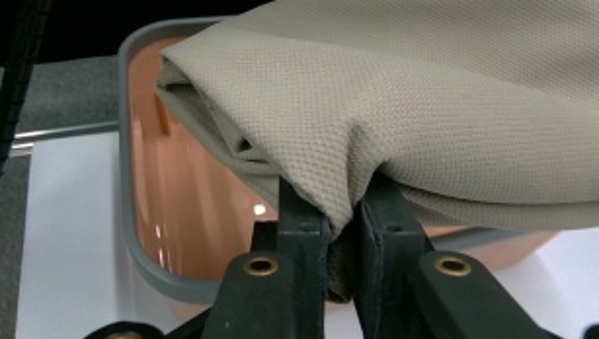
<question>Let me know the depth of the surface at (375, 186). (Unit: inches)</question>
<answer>3.7 inches</answer>
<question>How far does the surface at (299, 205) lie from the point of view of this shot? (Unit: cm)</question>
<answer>8.8 centimetres</answer>
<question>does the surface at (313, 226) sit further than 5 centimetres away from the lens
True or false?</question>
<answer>true</answer>
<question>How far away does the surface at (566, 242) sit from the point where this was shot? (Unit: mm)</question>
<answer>310 millimetres</answer>
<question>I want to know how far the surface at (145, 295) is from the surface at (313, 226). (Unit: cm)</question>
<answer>20.8 centimetres</answer>
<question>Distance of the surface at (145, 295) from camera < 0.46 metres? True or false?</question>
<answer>true</answer>
